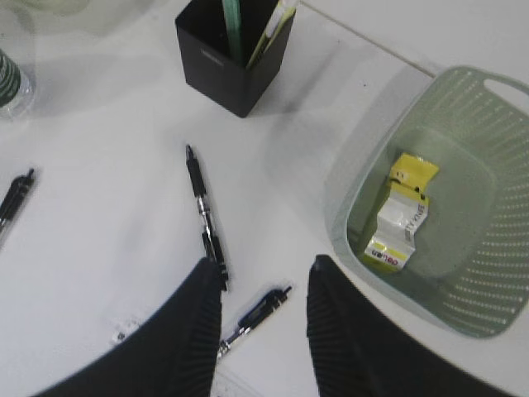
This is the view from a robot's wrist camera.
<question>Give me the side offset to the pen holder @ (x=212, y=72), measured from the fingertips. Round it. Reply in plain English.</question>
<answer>The off-center distance of the pen holder @ (x=212, y=72) from the gripper centerline is 4 cm left.</answer>
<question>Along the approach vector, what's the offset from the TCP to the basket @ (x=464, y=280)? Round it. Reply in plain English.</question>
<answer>Along where the gripper points, the separation between its tips and the basket @ (x=464, y=280) is 20 cm.</answer>
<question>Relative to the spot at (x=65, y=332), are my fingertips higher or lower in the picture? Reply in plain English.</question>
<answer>In the picture, the fingertips appear higher than the spot at (x=65, y=332).</answer>
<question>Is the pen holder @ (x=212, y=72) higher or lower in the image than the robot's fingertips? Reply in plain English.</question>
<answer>In the image, the pen holder @ (x=212, y=72) appears higher than the robot's fingertips.</answer>
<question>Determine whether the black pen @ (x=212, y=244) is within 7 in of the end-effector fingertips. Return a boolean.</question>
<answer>False</answer>
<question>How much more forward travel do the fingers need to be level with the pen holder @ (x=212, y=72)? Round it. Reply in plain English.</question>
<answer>Moving straight along its axis, the tool tip reaches the level of the pen holder @ (x=212, y=72) after 27 cm.</answer>
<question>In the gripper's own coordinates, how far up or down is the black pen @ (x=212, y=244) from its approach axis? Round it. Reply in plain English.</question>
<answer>The TCP, moving up or down in the tool frame to center on the black pen @ (x=212, y=244), needs to go 13 cm down.</answer>
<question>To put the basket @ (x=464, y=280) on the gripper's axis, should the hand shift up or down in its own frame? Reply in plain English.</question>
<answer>For pointing at the basket @ (x=464, y=280), the required vertical shift in the end effector's frame is down.</answer>
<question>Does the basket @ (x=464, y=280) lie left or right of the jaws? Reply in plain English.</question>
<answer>From the hand's current position, the basket @ (x=464, y=280) is to the right.</answer>
